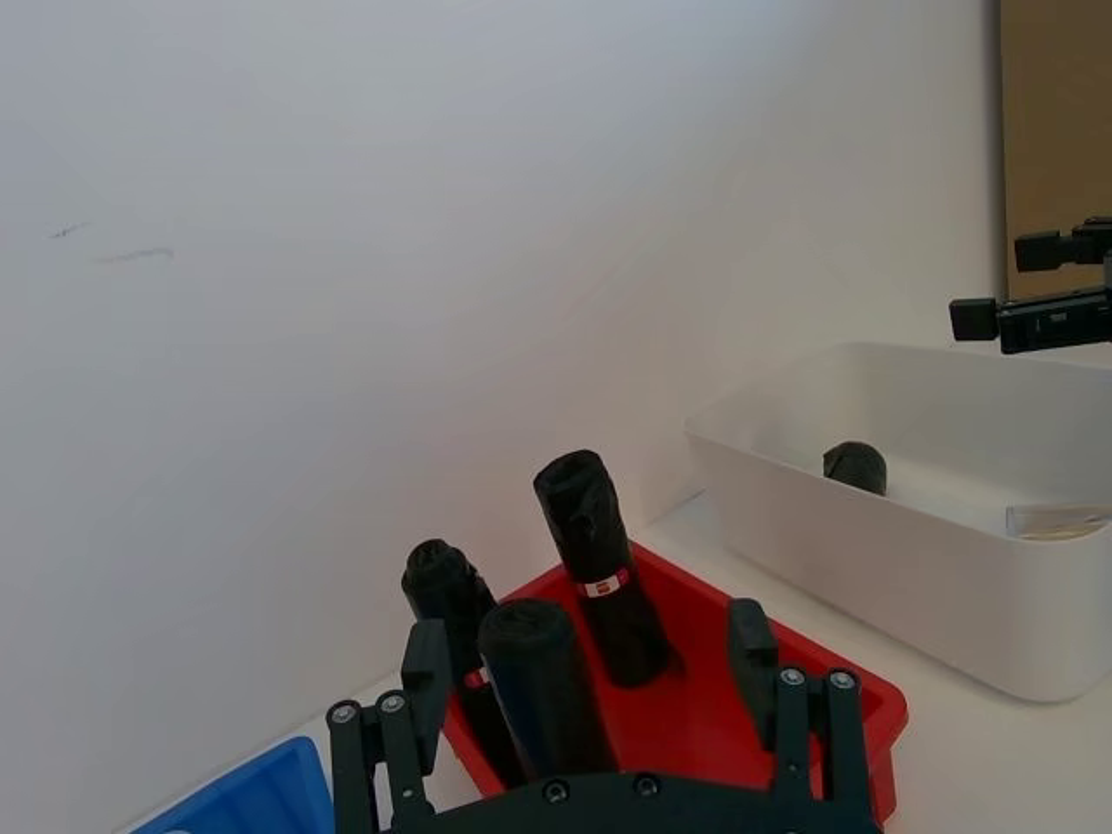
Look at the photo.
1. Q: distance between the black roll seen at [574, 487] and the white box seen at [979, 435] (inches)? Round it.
I get 13 in.
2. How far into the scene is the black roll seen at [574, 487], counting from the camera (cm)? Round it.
The depth is 39 cm.
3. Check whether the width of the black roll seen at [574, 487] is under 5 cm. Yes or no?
Yes.
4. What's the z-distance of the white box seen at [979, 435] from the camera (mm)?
About 523 mm from the camera.
